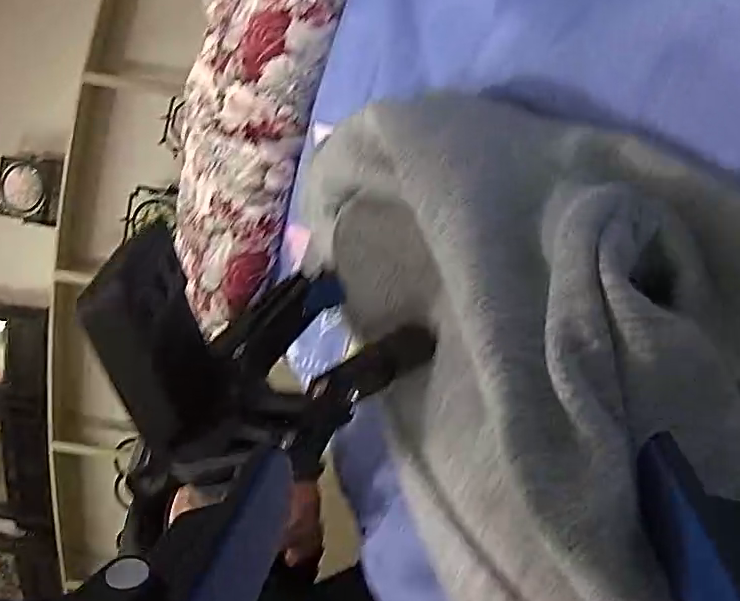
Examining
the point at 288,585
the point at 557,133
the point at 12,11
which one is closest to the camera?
the point at 557,133

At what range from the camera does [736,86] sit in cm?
15.2

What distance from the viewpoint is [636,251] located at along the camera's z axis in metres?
0.14

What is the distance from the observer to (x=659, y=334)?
0.13 meters

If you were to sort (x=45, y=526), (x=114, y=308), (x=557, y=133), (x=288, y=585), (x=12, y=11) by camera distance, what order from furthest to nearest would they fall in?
(x=45, y=526) > (x=12, y=11) > (x=288, y=585) > (x=114, y=308) > (x=557, y=133)

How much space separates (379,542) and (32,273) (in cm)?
256.9

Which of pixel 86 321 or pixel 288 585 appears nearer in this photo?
pixel 86 321

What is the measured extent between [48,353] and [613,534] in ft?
9.03

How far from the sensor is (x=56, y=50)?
2.13m

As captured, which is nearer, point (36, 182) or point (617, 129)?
point (617, 129)

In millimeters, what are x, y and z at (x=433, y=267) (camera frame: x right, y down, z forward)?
(27, -14, 260)

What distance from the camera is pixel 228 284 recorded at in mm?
704

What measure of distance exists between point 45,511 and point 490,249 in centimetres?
311.8

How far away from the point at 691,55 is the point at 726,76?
0.02 m

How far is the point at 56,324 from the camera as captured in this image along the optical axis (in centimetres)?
241.3

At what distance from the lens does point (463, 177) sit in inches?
7.97

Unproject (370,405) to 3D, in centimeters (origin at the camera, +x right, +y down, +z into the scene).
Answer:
(-0.1, 6.2, 36.3)

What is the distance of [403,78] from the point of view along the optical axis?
17.19 inches

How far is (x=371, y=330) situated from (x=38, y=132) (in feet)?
8.09

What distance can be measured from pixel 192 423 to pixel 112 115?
2325 mm

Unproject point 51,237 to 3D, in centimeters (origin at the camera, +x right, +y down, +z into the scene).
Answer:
(-135.9, -25.3, 235.4)

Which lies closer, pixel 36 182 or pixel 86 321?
pixel 86 321

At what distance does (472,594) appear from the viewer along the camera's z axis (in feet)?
0.58
